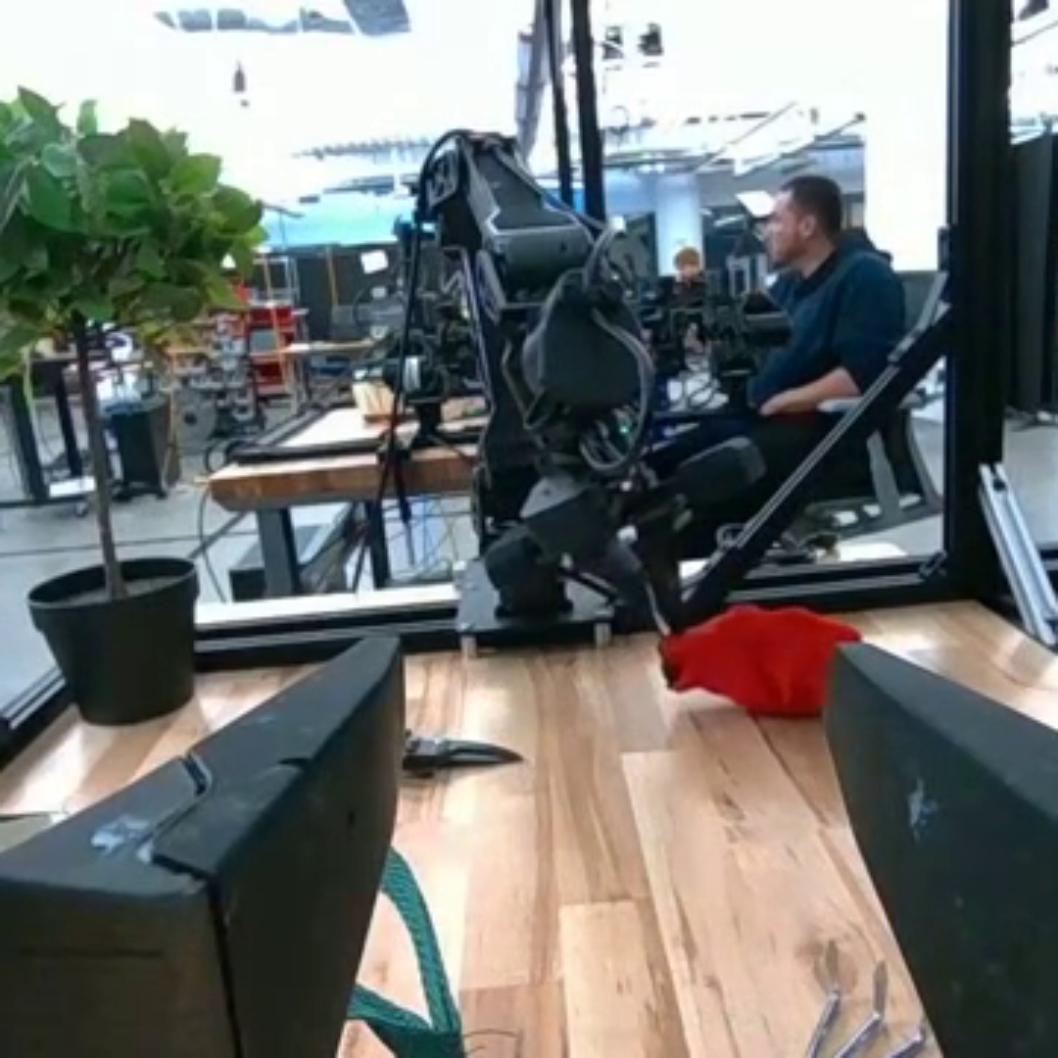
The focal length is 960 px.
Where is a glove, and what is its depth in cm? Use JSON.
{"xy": [753, 656], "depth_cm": 60.6}
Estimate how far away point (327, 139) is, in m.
4.47
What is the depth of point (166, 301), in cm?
63.3
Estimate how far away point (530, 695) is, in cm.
68.8
